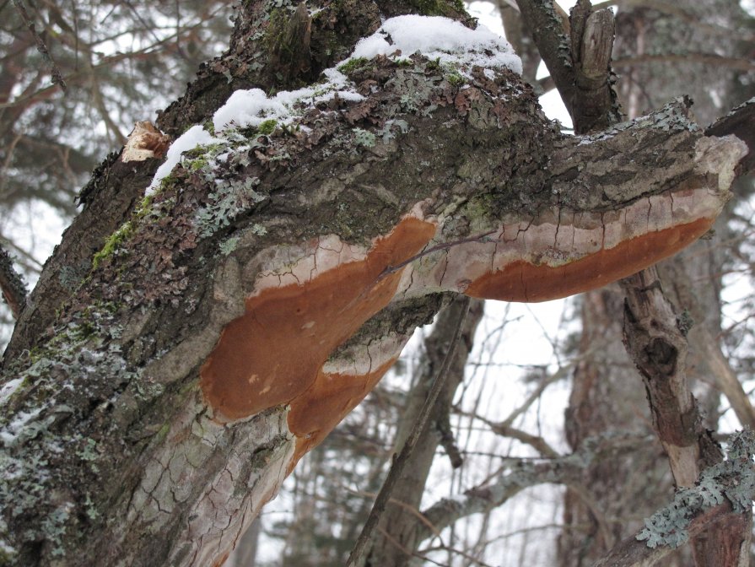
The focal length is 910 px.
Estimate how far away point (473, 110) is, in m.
0.479
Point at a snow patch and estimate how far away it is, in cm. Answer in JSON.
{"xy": [337, 83], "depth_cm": 48.1}
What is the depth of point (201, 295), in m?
0.432
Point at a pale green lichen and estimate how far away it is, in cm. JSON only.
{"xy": [227, 205], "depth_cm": 44.3}
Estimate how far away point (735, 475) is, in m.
0.542
